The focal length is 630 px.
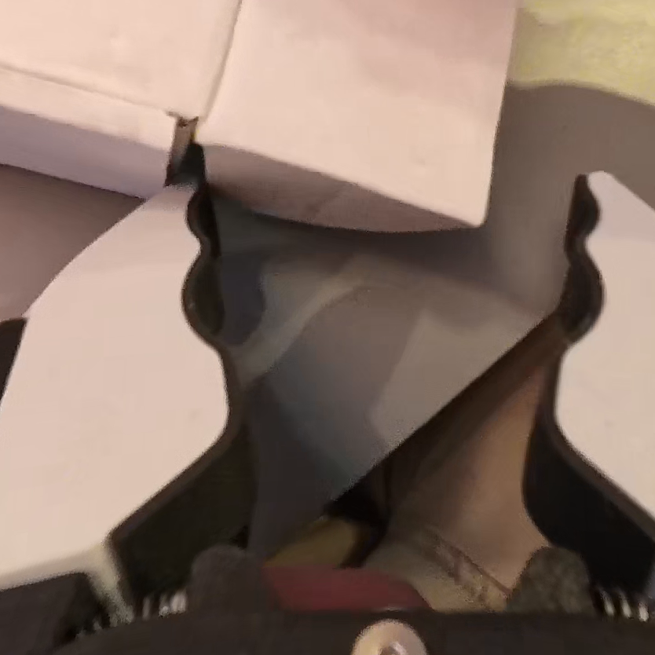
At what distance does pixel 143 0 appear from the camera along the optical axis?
0.094 meters

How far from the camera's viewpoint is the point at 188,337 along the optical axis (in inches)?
3.46

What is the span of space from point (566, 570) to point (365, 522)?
178 millimetres

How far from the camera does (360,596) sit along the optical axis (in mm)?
180

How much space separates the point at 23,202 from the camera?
0.453ft

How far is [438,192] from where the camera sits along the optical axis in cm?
10.8

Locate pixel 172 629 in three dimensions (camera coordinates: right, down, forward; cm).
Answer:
(-1.2, 2.3, 5.7)

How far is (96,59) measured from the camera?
0.304 ft

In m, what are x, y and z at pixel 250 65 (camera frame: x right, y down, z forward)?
(-0.012, -0.043, 0.099)

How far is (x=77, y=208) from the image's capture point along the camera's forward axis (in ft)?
0.461

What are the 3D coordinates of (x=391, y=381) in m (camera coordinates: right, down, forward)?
(0.017, 0.011, 0.159)

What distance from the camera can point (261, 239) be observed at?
0.496 ft

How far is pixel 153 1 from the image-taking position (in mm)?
95
